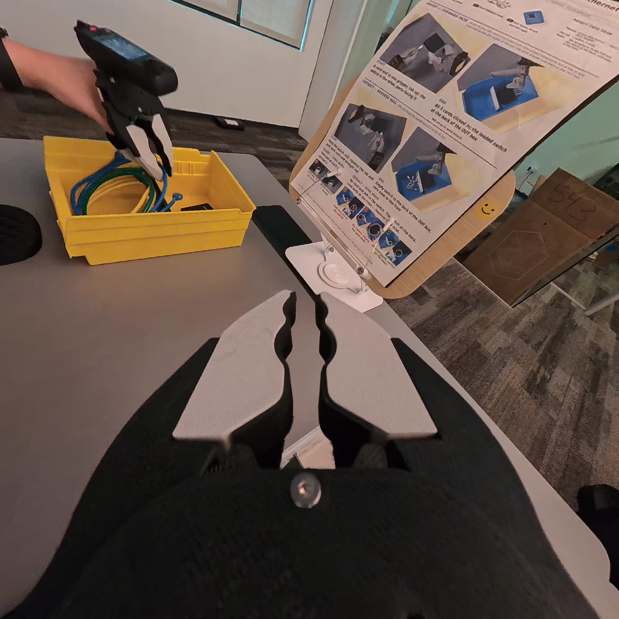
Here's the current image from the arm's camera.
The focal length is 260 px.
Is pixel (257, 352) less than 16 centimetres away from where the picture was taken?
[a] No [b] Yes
b

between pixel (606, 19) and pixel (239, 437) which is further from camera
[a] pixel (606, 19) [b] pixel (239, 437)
a

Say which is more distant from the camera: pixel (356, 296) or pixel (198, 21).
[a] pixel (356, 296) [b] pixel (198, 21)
b

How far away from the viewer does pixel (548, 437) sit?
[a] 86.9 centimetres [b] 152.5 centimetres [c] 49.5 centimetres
b

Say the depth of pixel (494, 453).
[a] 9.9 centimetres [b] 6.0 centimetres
b

